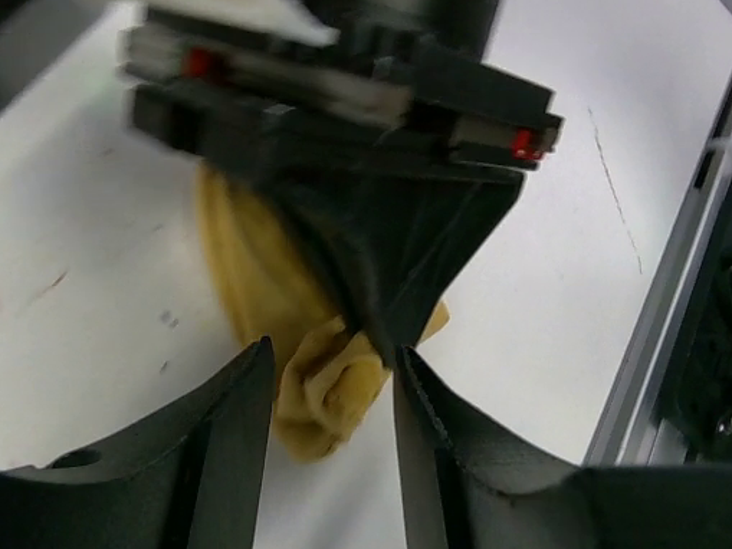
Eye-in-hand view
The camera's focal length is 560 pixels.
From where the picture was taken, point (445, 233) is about 7 inches away.
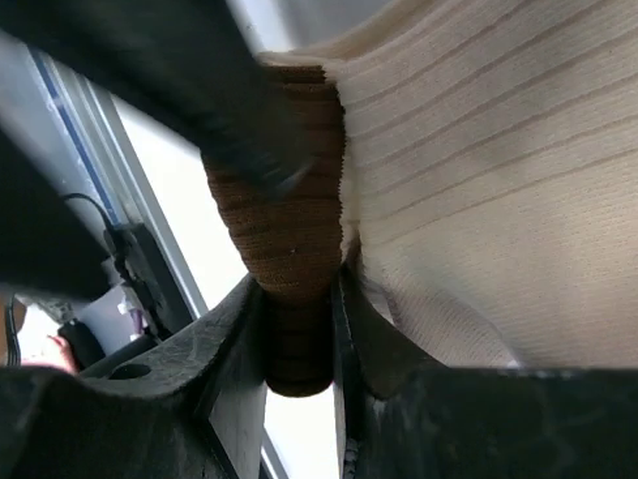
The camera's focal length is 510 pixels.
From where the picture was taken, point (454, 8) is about 4 inches away.
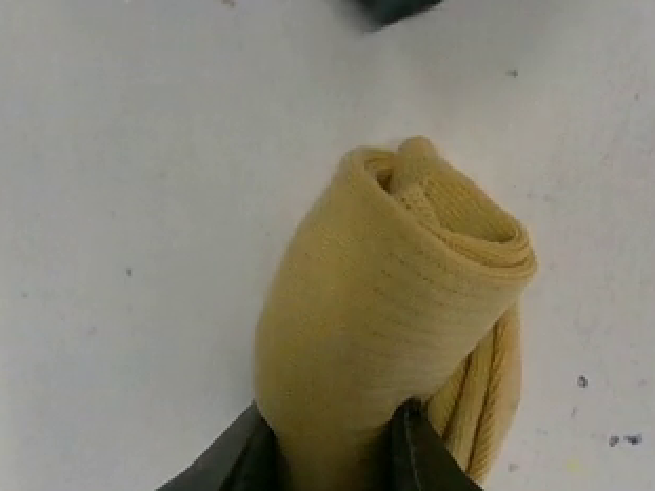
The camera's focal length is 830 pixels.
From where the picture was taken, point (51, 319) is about 6 inches away.
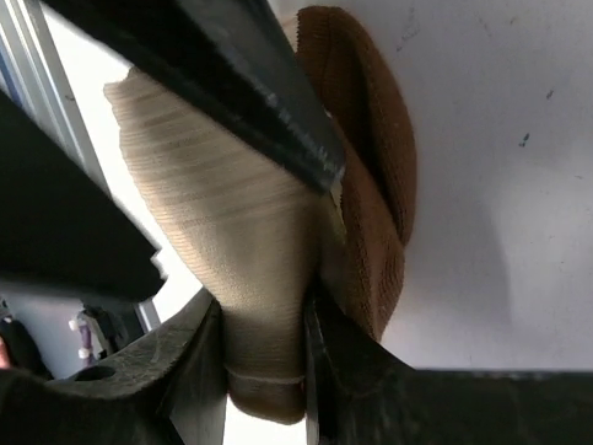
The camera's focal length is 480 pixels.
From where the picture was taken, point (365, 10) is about 4 inches away.
